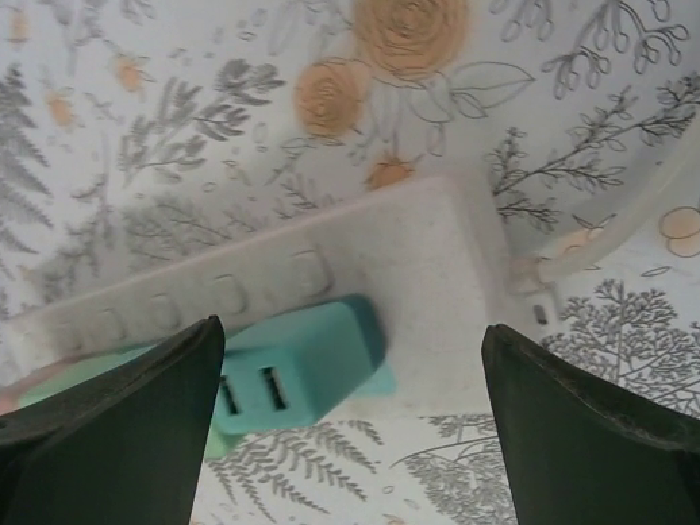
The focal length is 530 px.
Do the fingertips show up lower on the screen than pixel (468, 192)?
yes
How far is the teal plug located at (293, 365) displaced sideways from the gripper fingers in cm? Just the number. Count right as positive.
-1.5
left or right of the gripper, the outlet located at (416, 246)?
right
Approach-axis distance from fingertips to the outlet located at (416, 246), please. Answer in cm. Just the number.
2.6
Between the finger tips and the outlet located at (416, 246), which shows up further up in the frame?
the outlet located at (416, 246)
